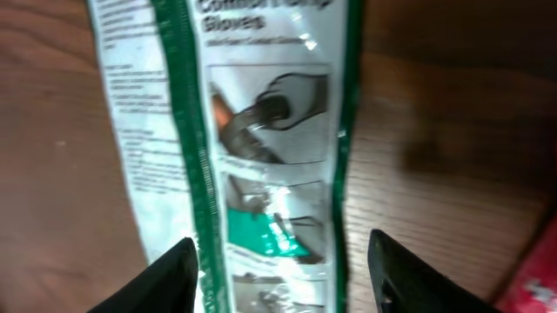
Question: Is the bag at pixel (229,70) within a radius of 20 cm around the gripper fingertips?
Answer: Yep.

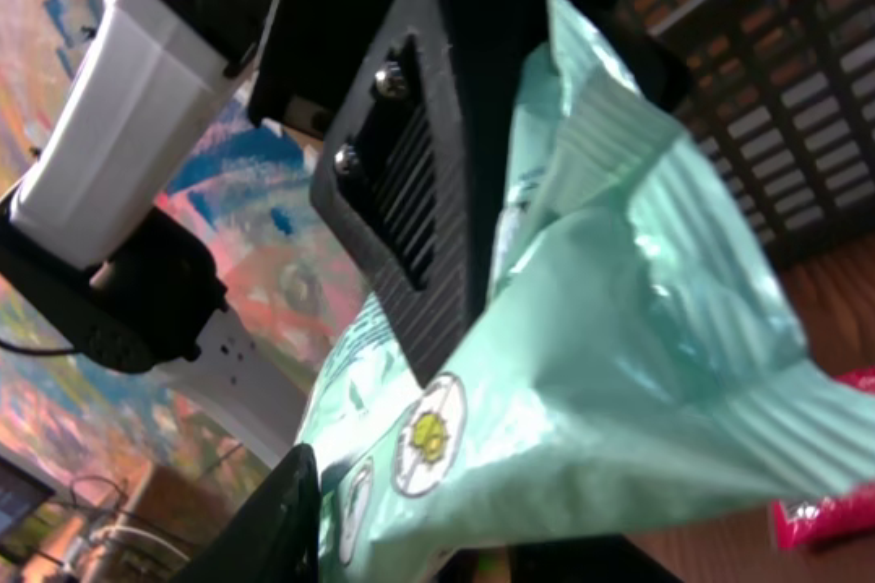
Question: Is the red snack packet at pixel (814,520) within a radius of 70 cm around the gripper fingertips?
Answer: Yep.

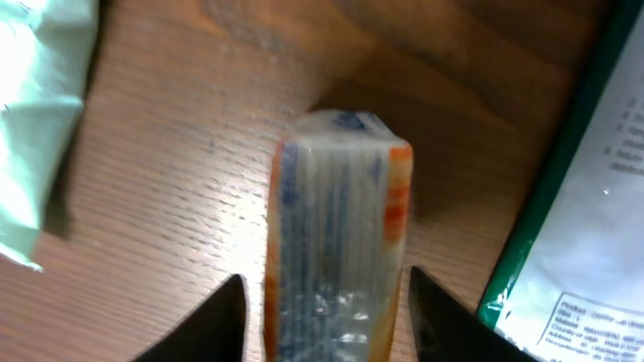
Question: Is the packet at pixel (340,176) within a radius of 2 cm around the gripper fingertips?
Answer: Nope.

